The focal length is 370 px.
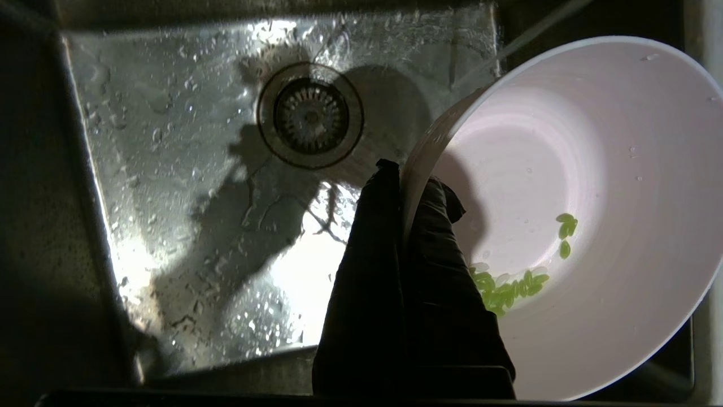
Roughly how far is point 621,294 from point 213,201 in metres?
0.370

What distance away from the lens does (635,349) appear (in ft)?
0.460

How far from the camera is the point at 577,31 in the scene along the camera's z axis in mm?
329

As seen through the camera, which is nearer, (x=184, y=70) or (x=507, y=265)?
(x=507, y=265)

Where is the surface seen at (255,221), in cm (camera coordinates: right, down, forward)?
(-11.9, 1.4, 41.3)

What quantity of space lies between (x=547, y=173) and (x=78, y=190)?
41.6cm

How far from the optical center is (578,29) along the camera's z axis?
12.87 inches

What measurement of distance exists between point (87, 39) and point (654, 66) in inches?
17.75

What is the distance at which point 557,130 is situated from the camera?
0.501 ft

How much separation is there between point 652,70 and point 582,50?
0.026 metres

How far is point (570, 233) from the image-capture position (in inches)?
6.41

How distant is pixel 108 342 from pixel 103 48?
0.293 meters

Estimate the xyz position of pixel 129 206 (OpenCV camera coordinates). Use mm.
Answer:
(-245, -3, 389)

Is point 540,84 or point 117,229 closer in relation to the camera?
point 540,84

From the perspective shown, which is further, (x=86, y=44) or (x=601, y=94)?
(x=86, y=44)

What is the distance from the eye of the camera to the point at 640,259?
14.9cm

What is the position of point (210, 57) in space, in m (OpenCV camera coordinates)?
(-0.156, -0.157, 0.381)

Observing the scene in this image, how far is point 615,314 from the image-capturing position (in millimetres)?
149

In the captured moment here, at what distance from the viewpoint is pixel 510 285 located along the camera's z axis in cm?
16.5

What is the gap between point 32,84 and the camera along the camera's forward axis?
1.072 feet

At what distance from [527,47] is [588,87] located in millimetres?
294
